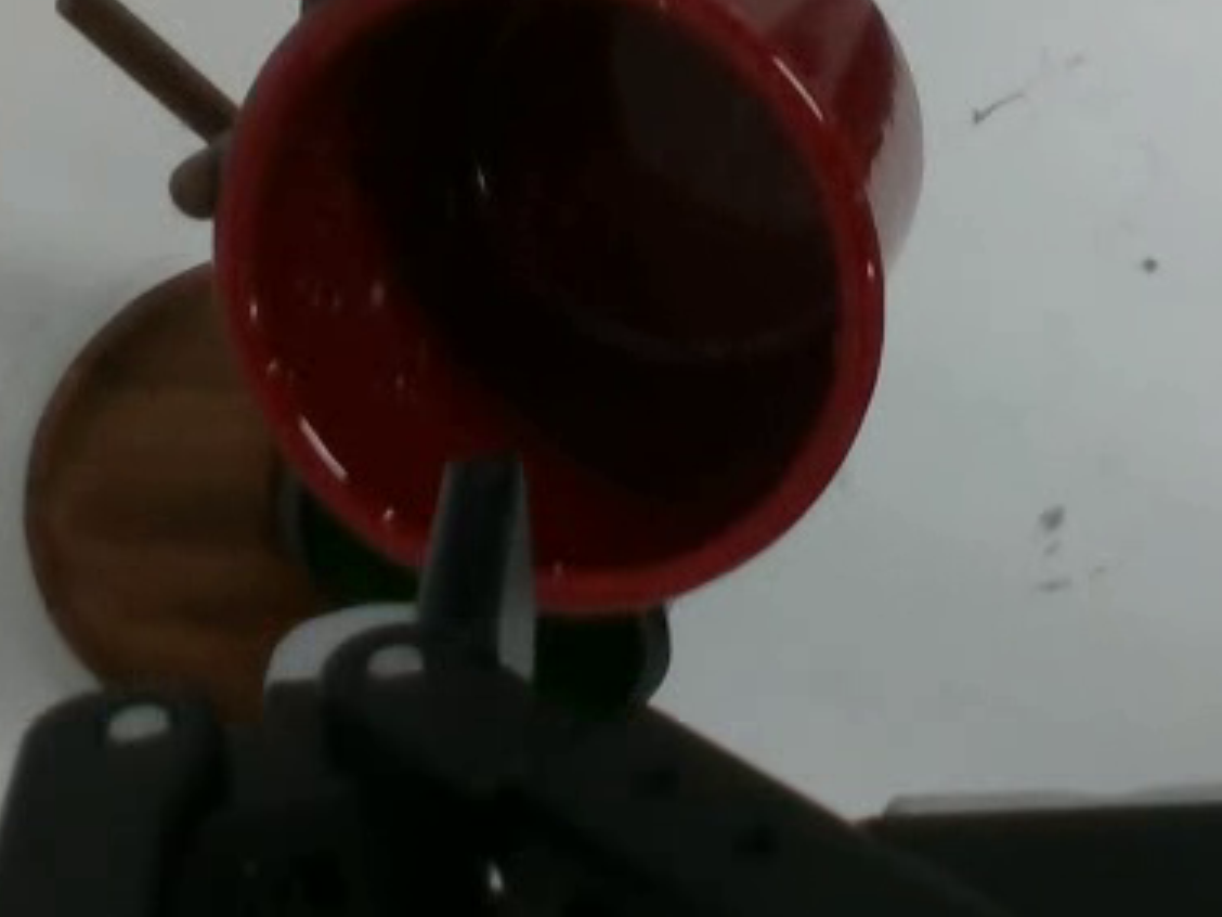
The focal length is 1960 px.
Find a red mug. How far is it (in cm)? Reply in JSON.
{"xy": [573, 186], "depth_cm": 36.4}
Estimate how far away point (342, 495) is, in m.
0.292
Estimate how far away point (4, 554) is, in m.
0.481
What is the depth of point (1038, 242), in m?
0.600
